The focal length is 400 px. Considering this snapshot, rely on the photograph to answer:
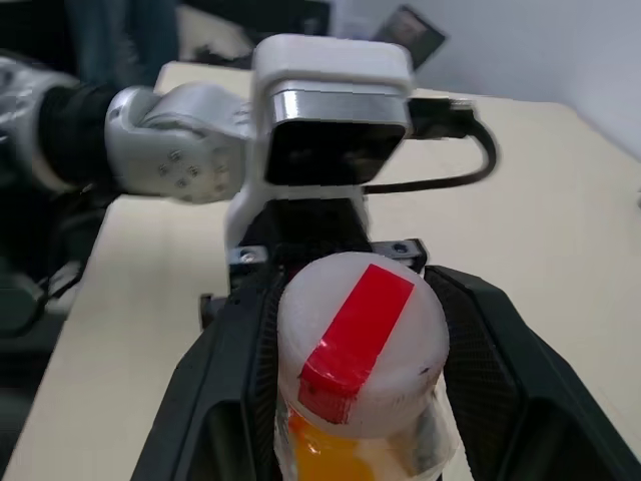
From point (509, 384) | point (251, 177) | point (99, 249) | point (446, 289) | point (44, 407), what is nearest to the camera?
point (509, 384)

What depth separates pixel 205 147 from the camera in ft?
0.673

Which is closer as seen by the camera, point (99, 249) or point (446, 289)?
point (446, 289)

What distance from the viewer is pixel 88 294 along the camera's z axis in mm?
294

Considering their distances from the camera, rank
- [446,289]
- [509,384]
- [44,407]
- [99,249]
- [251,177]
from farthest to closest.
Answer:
[99,249] → [44,407] → [251,177] → [446,289] → [509,384]

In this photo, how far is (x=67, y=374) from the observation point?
9.85 inches

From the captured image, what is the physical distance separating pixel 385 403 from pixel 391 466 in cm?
3.2

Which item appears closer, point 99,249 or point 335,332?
point 335,332

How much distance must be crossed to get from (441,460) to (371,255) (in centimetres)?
5.5

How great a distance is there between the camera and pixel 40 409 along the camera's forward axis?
0.233m

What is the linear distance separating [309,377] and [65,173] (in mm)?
218

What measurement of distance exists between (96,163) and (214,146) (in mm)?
71

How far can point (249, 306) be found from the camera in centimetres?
7.9

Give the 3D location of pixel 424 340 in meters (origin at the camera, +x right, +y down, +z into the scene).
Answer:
(0.022, 0.020, 0.080)

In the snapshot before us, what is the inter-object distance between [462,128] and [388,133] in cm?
4.0

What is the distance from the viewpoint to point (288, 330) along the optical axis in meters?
0.082

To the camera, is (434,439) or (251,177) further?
(251,177)

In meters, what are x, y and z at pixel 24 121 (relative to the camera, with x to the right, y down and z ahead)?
(-0.155, -0.064, 0.211)

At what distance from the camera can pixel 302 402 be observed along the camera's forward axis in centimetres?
7.9

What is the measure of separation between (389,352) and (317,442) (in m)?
0.034

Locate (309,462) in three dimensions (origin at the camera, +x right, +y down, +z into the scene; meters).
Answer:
(-0.001, 0.054, 0.096)

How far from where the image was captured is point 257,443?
6.4 centimetres

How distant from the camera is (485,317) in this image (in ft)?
0.240
